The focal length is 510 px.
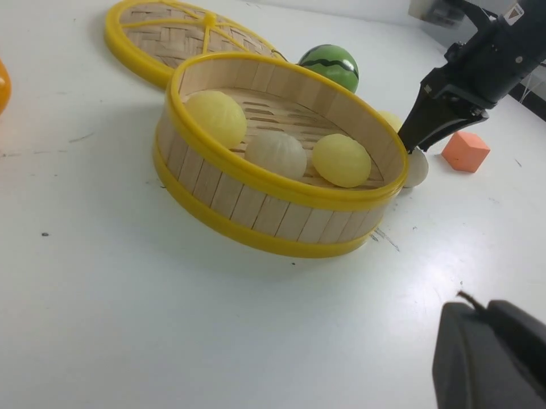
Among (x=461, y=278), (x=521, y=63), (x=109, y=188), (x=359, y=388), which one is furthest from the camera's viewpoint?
(x=461, y=278)

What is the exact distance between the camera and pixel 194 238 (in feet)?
1.262

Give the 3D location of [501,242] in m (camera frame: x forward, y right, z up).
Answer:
(0.541, 0.241, -0.040)

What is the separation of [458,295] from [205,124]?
0.260 m

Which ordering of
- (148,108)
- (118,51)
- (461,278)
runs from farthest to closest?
(118,51)
(148,108)
(461,278)

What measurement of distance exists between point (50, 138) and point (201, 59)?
148 mm

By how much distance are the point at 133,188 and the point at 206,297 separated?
11.5 cm

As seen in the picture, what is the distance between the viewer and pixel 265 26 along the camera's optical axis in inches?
31.91

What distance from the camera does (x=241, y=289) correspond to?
36.2 centimetres

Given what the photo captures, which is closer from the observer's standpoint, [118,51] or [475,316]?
[475,316]

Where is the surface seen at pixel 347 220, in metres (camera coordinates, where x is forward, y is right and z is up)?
(0.400, 0.058, -0.013)

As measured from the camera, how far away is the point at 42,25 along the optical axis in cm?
55.2

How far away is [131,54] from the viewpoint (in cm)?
53.3

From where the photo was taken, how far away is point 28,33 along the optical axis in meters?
0.530

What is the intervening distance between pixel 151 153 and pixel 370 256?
210 millimetres

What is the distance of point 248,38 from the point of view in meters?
0.636

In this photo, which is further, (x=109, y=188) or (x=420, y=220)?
(x=420, y=220)

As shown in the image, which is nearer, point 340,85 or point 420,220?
point 420,220

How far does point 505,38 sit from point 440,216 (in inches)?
7.37

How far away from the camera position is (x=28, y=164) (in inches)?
15.12

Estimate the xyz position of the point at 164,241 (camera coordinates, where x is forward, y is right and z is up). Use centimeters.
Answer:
(37.2, -7.9, -2.7)

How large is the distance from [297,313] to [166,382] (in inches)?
4.26

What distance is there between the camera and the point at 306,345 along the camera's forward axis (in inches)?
13.49
